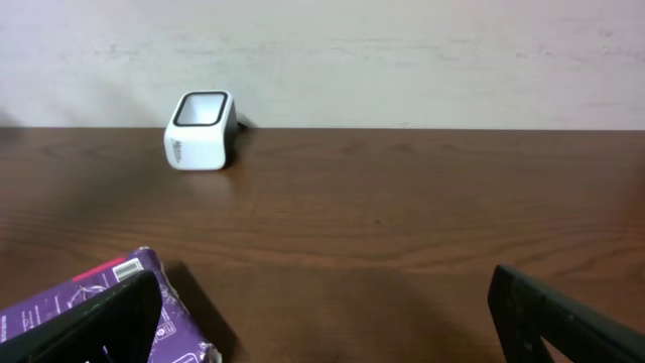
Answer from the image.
Query: How far is the scanner at (200,132) beyond where the jaws currently end, along the gripper axis, in cm?
Result: 37.1 centimetres.
Query: Sideways move to line up with the scanner at (200,132), please. In cm, please.
Result: 17.0 centimetres left.
